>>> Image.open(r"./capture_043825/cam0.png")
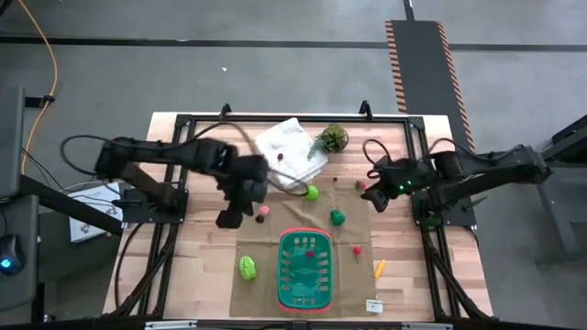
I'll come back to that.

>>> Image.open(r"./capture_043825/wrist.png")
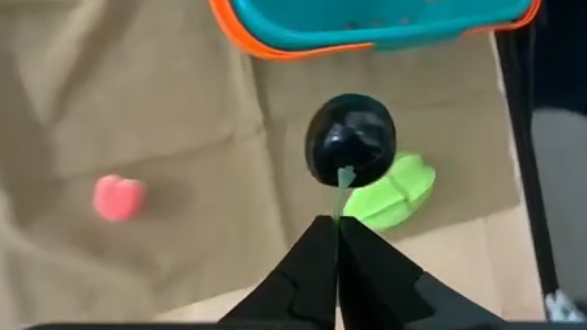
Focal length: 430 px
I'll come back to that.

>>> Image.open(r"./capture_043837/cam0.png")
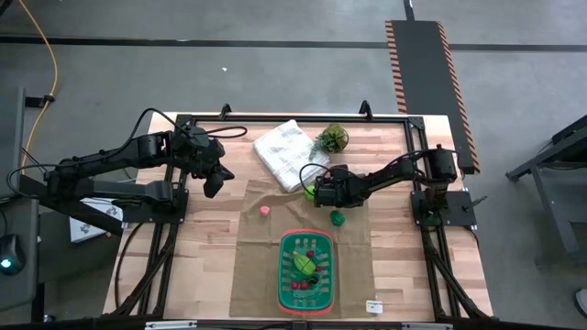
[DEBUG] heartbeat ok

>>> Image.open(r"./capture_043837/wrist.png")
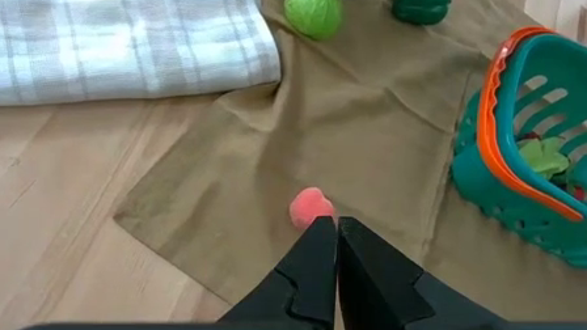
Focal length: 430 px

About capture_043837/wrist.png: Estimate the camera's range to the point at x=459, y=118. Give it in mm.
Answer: 420 millimetres.
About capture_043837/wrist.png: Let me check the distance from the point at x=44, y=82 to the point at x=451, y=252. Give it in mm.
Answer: 340 millimetres.
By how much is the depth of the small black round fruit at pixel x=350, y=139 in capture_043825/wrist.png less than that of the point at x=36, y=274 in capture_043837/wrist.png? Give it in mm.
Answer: 159 millimetres.
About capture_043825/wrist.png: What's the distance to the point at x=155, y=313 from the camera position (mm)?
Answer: 308 millimetres.
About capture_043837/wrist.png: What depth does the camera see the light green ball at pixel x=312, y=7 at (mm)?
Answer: 356 millimetres.
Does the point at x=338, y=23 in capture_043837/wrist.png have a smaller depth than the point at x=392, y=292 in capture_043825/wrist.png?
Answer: No.
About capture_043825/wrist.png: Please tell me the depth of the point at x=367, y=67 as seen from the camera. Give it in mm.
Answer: 352 millimetres.
